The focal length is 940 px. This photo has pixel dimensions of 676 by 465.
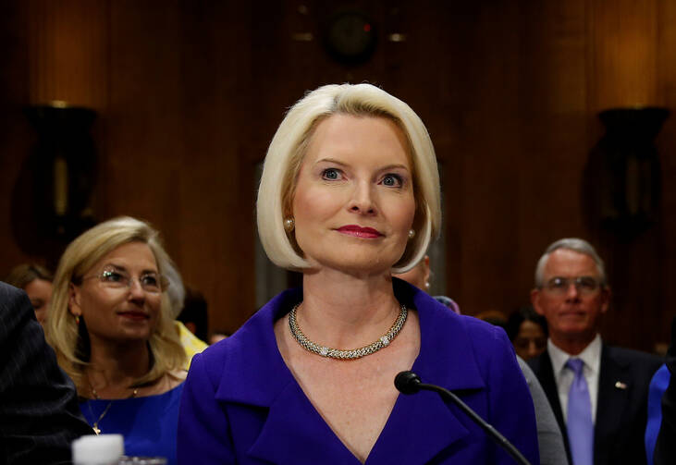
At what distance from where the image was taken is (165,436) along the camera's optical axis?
3.59 metres

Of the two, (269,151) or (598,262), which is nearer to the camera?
(269,151)

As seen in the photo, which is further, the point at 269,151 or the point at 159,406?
the point at 159,406

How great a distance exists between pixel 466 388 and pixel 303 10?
7.76 m

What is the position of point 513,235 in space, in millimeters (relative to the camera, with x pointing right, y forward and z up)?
(1743, 9312, -28)

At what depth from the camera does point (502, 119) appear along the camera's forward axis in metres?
9.33

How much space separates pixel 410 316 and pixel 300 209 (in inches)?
15.1

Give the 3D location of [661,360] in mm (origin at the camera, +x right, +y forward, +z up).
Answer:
(1600, 4641, -636)

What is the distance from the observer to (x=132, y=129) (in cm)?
907

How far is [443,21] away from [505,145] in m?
1.38

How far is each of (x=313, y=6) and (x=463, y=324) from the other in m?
7.58

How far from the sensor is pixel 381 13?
30.6ft

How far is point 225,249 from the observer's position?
9.20m

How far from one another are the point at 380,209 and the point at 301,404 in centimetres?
45

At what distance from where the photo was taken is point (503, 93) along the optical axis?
367 inches

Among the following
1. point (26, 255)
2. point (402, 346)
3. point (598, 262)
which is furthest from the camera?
point (26, 255)

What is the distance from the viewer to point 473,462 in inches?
76.4

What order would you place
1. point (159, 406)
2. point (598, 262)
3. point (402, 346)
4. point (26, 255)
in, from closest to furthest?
point (402, 346) → point (159, 406) → point (598, 262) → point (26, 255)

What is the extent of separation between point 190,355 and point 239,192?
17.2 ft

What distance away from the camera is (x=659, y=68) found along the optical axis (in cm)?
925

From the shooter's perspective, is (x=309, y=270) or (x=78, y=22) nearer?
(x=309, y=270)

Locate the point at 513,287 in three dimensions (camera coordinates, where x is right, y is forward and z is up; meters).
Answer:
(1.73, 9.27, -0.54)

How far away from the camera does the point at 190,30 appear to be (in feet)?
30.2
